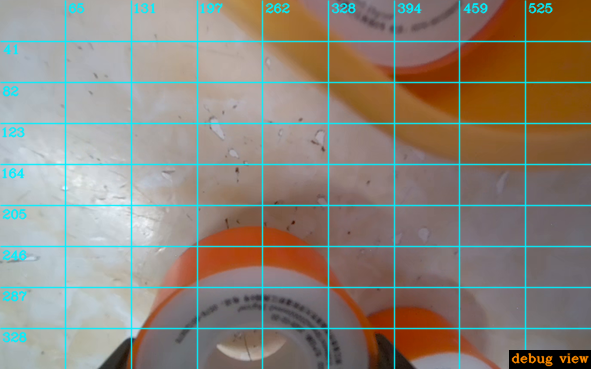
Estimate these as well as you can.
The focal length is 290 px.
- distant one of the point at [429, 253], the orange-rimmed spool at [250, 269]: The point at [429, 253].
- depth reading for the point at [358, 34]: 8 cm.
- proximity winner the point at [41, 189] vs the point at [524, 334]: The point at [41, 189].
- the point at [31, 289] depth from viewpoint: 10 cm.
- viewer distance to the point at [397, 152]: 12 cm.
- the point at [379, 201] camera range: 12 cm.
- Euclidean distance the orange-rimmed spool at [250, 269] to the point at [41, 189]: 8 cm.
